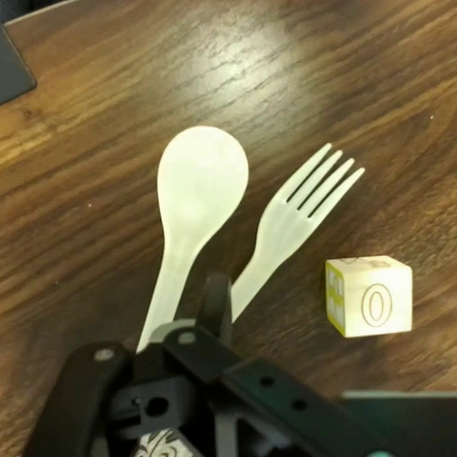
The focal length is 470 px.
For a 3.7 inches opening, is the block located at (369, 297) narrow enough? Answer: Yes
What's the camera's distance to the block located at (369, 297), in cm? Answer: 20.1 centimetres
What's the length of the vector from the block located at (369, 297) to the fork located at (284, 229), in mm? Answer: 48 millimetres
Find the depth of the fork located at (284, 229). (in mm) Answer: 212 millimetres
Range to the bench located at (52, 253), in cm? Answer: 20.3 centimetres
